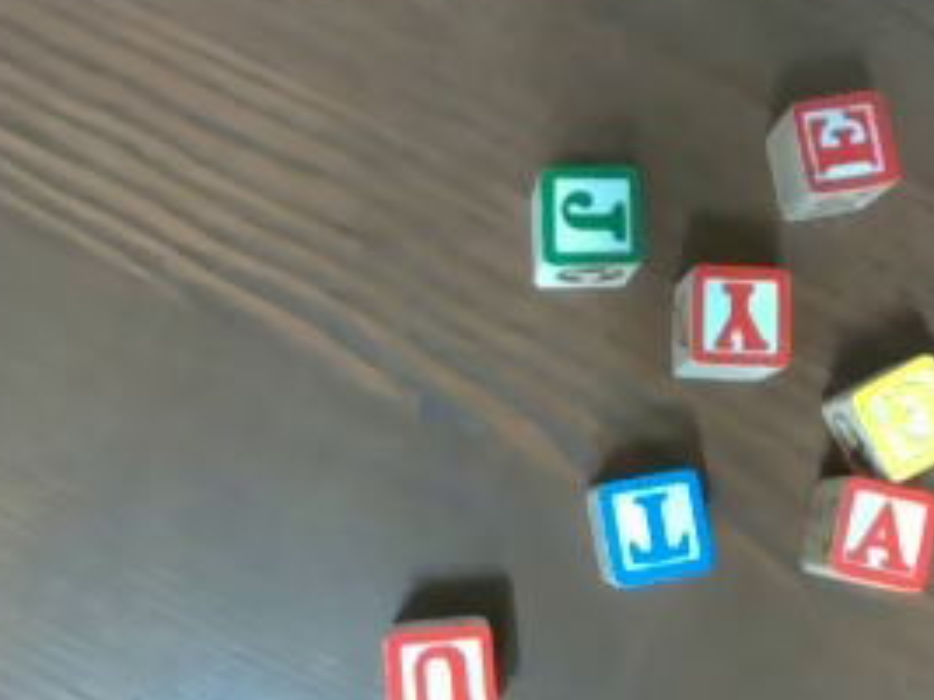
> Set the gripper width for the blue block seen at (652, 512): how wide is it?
3.3cm
